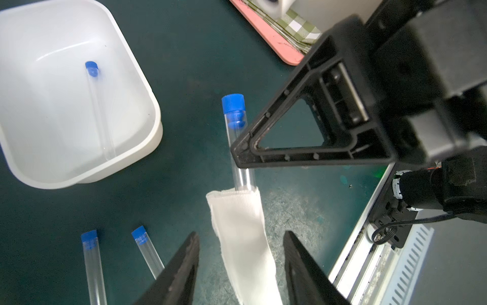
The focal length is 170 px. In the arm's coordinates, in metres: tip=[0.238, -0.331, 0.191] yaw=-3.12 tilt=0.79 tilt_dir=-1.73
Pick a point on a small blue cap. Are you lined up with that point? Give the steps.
Small blue cap: at (232, 101)
Where the gripper would land if lowered vertically: (220, 220)
Offset right in the picture ≈ -0.006 m (measured in the arm's xy plane; from this camera angle, the point appears right of the landing spot)
Offset up in the picture ≈ 0.080 m
Picture right, in the arm's axes = (cos(yaw), sin(yaw)) = (cos(-3.12), sin(-3.12)) = (-1.000, -0.022)
Picture up, in the arm's axes = (-sin(yaw), cos(yaw)) = (0.022, -1.000)
Move = offset right * picture right + offset up * picture up = -0.006 * (-1.000, -0.022) + 0.080 * (0.022, -1.000) = (0.008, -0.080) m
Goal = tip + move = (0.238, -0.331) + (0.008, -0.080) = (0.246, -0.411) m
Length of the move = sqrt(0.008^2 + (-0.080)^2) = 0.080 m
Lined up (within 0.02 m)? 0.080 >= 0.02, so no
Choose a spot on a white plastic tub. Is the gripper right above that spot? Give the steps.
White plastic tub: at (56, 34)
Where the gripper would land if lowered vertically: (220, 220)
Offset right in the picture ≈ -0.265 m
Offset up in the picture ≈ 0.262 m
Picture right, in the arm's axes = (cos(yaw), sin(yaw)) = (cos(-3.12), sin(-3.12)) = (-1.000, -0.022)
Picture up, in the arm's axes = (-sin(yaw), cos(yaw)) = (0.022, -1.000)
Move = offset right * picture right + offset up * picture up = -0.265 * (-1.000, -0.022) + 0.262 * (0.022, -1.000) = (0.271, -0.256) m
Goal = tip + move = (0.238, -0.331) + (0.271, -0.256) = (0.509, -0.587) m
Length of the move = sqrt(0.271^2 + (-0.256)^2) = 0.373 m
Lined up (within 0.02 m)? 0.373 >= 0.02, so no
